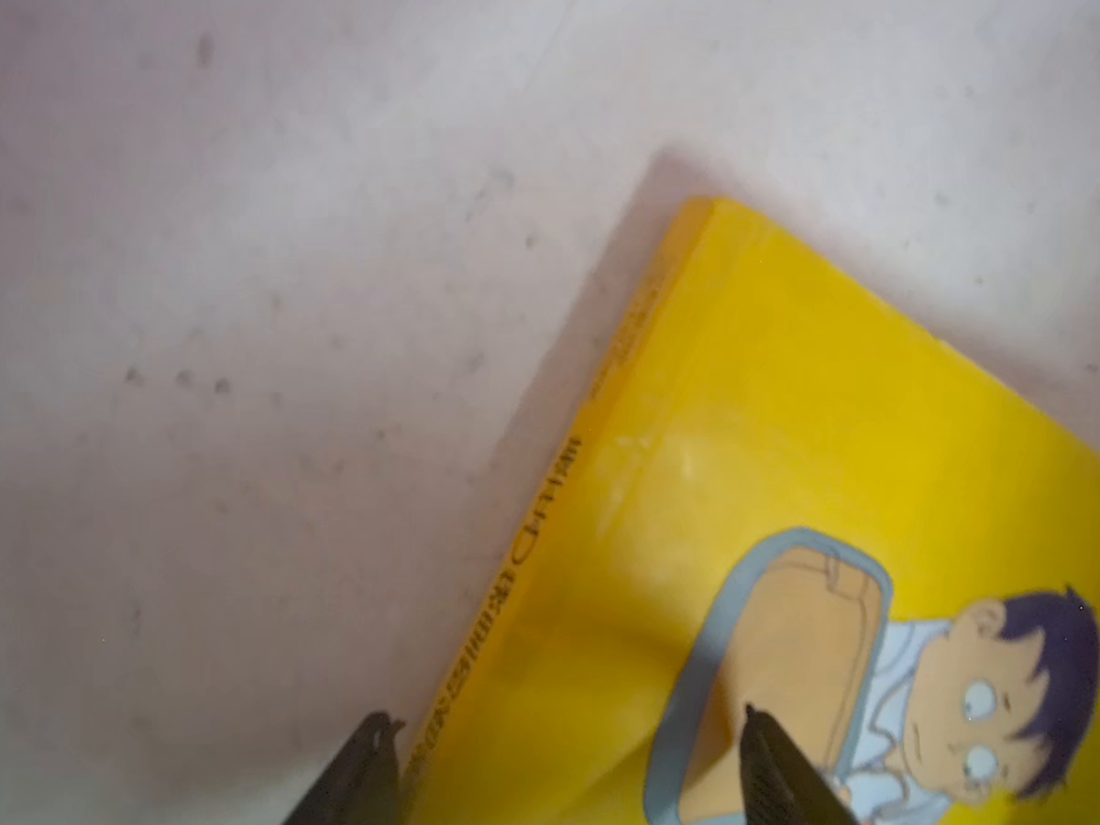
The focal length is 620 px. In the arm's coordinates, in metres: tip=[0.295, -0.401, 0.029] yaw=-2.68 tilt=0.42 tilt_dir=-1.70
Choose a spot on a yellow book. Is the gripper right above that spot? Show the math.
Yellow book: pixel (873, 455)
Where the gripper would land: (565, 752)
Gap right in the image ≈ 0.051 m
Gap up in the image ≈ 0.042 m
Image right, in the arm's axes = (cos(yaw), sin(yaw)) = (cos(-2.68), sin(-2.68)) = (-0.895, -0.445)
Image up, in the arm's axes = (-sin(yaw), cos(yaw)) = (0.445, -0.895)
Move = gap right × image right + gap up × image up = 0.051 × (-0.895, -0.445) + 0.042 × (0.445, -0.895) = (-0.027, -0.060) m
Target = tip + move = (0.295, -0.401) + (-0.027, -0.060) = (0.268, -0.461) m
Distance to move = √((-0.027)² + (-0.060)²) = 0.066 m
Lined up (within 0.02 m)? 0.066 ≥ 0.02, so no
